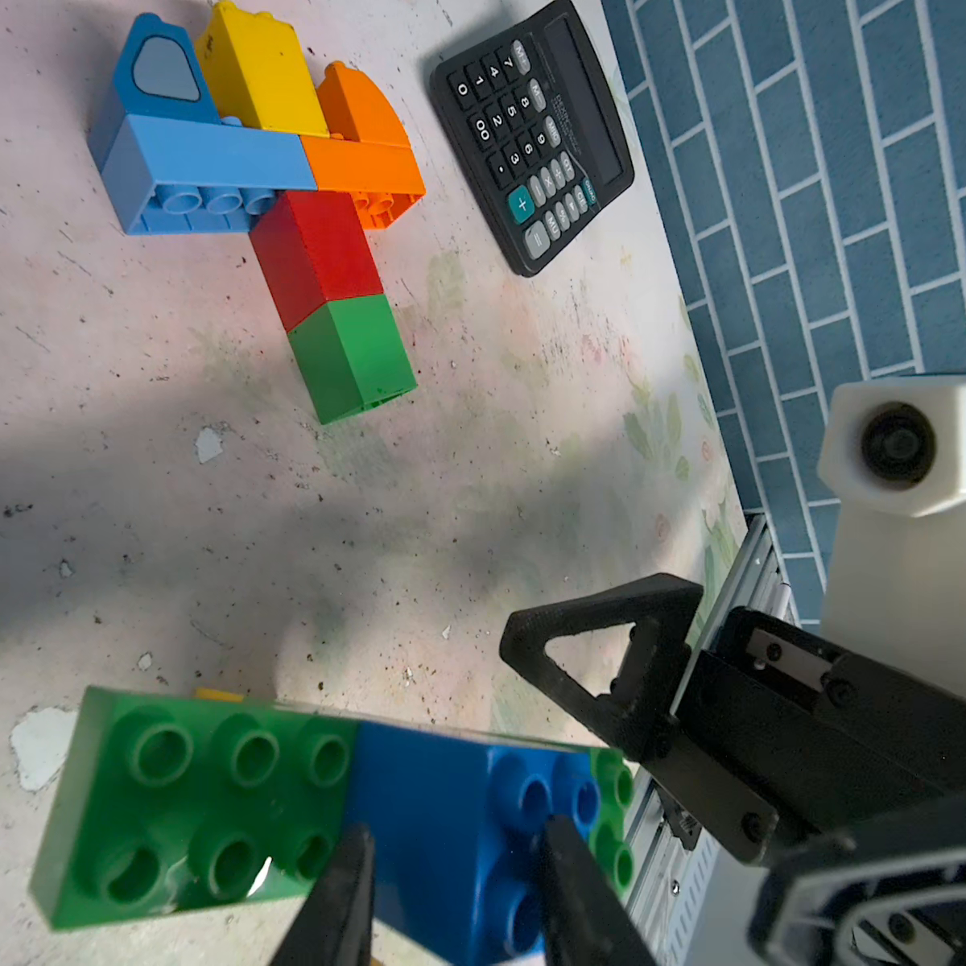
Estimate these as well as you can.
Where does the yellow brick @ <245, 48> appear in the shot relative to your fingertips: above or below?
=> above
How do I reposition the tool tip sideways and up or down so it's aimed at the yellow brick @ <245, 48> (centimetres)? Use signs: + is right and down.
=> [-7.4, -14.1]
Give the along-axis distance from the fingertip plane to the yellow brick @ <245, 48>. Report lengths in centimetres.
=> 17.9
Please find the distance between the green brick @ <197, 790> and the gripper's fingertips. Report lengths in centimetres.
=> 4.4
